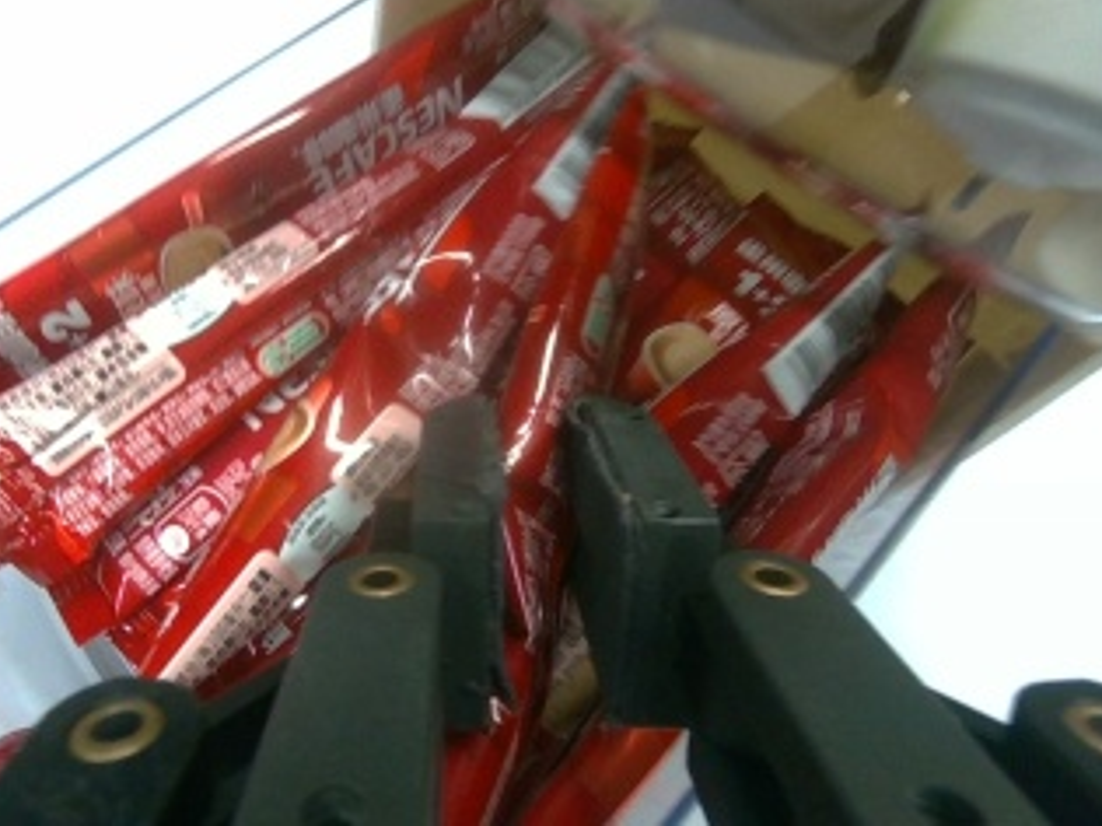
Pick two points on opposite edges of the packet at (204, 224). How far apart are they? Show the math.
Physical size ≈ 1.4 cm
Endpoints: (176, 177), (223, 255)
Size in the image = √((223 − 176)² + (255 − 177)²) = 91 px
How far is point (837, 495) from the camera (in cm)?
10.7
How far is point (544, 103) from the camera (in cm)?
14.5
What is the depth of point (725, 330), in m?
0.13
